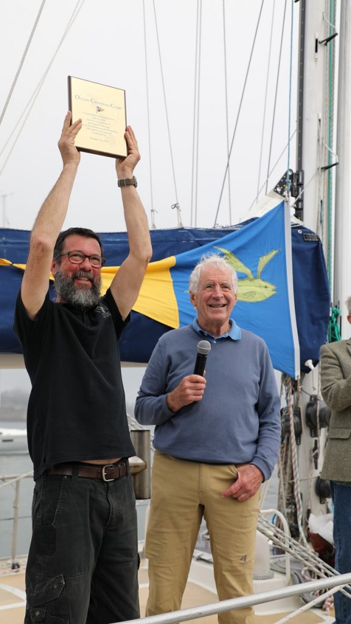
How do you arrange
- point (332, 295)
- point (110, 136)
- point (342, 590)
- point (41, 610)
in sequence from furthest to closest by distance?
point (332, 295)
point (342, 590)
point (110, 136)
point (41, 610)

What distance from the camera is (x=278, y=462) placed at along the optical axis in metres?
4.45

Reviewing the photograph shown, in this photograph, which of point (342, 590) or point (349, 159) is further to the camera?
point (349, 159)

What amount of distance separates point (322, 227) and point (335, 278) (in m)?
0.42

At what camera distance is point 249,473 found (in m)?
2.46

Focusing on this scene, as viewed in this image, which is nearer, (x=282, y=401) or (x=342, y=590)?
(x=342, y=590)

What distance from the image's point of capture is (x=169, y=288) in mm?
3941

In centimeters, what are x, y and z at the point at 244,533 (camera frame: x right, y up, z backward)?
(28, -89, -245)

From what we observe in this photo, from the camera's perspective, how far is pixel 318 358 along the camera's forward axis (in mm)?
4270

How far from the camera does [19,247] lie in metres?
3.67

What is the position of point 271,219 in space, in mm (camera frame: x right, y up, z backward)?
(674, 651, -4324)

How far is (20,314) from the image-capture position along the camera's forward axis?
1.95m

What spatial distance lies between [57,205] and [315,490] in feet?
10.5

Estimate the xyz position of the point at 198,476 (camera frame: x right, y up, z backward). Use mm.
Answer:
(93, -665, -2477)

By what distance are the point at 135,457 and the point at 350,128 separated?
3.21 metres

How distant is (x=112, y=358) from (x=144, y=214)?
60 cm

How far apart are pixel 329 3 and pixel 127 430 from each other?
430 centimetres

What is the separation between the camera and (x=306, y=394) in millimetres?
4492

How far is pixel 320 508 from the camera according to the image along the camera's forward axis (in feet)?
14.4

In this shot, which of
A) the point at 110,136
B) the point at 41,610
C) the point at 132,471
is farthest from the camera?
the point at 132,471

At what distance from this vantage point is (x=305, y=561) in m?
3.21

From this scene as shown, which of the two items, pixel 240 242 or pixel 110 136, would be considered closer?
pixel 110 136

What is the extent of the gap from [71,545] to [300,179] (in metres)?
3.68
